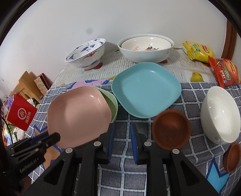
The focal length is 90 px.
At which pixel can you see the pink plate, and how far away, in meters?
(78, 115), 0.193 meters

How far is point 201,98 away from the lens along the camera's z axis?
17.3cm

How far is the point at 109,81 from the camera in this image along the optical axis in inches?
10.01

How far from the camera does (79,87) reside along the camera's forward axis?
21.4cm

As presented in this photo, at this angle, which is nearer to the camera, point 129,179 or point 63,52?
point 129,179

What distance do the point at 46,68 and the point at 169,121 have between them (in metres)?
0.785

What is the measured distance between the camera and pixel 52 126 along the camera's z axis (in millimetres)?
153

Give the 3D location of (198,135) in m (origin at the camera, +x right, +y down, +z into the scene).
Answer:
(0.155, 0.067, 0.134)

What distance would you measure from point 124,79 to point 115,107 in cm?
9.0

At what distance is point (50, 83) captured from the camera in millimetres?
600

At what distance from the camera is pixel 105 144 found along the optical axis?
75 millimetres

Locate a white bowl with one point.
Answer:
[219,115]

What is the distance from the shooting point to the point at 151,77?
231 mm

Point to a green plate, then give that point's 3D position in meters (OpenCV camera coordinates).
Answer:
(112, 101), at (-0.022, -0.003, 0.192)

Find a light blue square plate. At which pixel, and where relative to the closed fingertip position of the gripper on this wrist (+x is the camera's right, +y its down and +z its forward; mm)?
[146,90], offset (56, -66, 89)

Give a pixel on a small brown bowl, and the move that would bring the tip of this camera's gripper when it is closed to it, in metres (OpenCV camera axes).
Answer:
[170, 129], offset (0.087, 0.013, 0.020)

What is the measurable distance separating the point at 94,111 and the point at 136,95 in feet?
0.334

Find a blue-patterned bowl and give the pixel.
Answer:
(86, 54)

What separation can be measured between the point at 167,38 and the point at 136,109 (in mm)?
301

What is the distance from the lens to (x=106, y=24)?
0.294m

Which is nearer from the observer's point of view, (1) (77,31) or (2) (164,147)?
(2) (164,147)

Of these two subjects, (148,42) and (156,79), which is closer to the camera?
(156,79)

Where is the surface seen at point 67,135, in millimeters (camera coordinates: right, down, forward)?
(-115, 68, 161)
